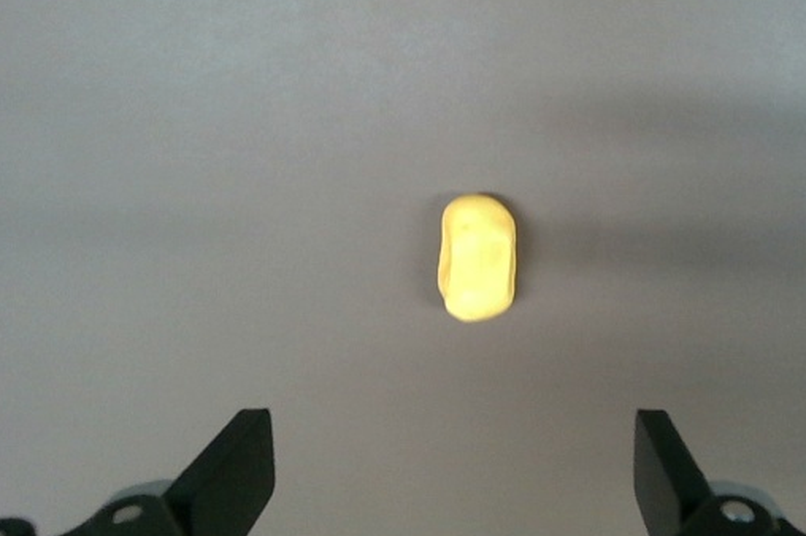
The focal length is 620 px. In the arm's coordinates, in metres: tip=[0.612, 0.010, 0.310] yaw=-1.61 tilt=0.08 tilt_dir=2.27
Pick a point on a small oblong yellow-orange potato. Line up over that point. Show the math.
Small oblong yellow-orange potato: at (479, 227)
Where the gripper would land: (501, 254)
Offset right in the image ≈ -0.015 m
Offset up in the image ≈ 0.018 m
Image right, in the arm's axes = (cos(yaw), sin(yaw)) = (cos(-1.61), sin(-1.61)) = (-0.039, -0.999)
Image up, in the arm's axes = (-sin(yaw), cos(yaw)) = (0.999, -0.039)
Move = offset right * image right + offset up * image up = -0.015 * (-0.039, -0.999) + 0.018 * (0.999, -0.039) = (0.019, 0.014) m
Target = tip + move = (0.612, 0.010) + (0.019, 0.014) = (0.631, 0.024) m
Distance to move = sqrt(0.019^2 + 0.014^2) = 0.024 m
Lined up before the move (within 0.02 m)? 0.024 >= 0.02, so no
